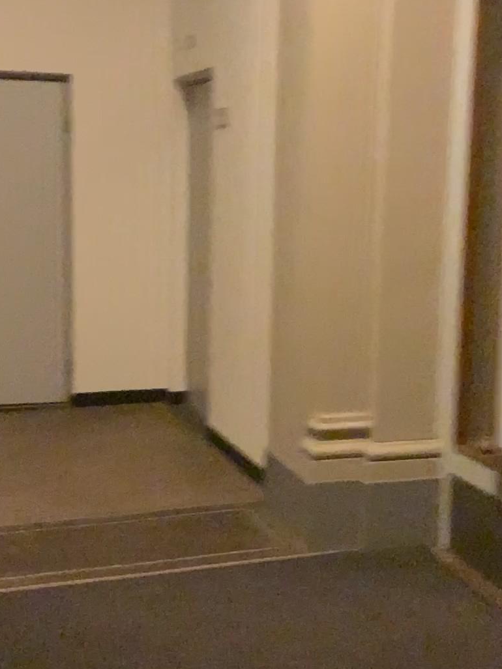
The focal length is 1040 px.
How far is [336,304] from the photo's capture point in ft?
13.3

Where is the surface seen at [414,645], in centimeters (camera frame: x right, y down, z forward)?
(51, 97, 327)

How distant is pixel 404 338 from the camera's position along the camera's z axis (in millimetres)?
4135

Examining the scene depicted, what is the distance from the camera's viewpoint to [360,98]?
387 cm

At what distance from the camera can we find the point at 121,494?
475 centimetres

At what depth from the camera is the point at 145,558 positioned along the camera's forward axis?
12.9ft

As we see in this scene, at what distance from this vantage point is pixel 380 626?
3.40m

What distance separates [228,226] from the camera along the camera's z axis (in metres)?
4.93

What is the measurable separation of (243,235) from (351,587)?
168 centimetres

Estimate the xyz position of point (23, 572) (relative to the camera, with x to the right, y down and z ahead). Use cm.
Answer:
(-82, 86, 375)

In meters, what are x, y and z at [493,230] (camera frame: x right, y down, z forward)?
(0.95, -0.41, 4.09)

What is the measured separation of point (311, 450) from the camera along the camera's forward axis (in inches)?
159

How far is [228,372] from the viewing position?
16.4ft
